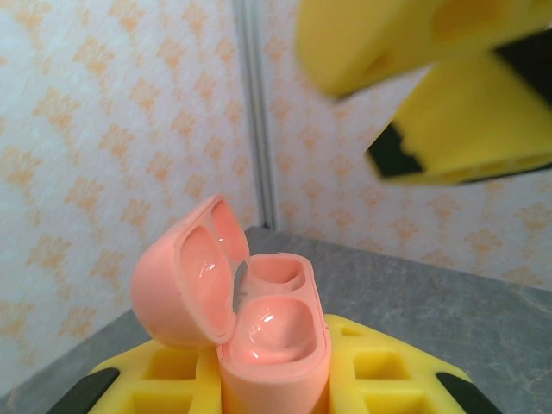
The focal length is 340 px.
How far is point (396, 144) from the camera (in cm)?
12.3
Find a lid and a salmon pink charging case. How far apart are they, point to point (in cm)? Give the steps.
Lid: at (183, 276), depth: about 5.5 cm
Salmon pink charging case: at (272, 345), depth: about 6.9 cm
Offset across the image: about 2.2 cm
Depth offset = 6.9 - 5.5 = 1.4 cm
Straight-line distance = sqrt(offset across the image^2 + depth offset^2) = sqrt(2.2^2 + 1.4^2) = 2.6 cm
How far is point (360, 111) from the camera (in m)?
0.661
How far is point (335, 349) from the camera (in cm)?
6.9
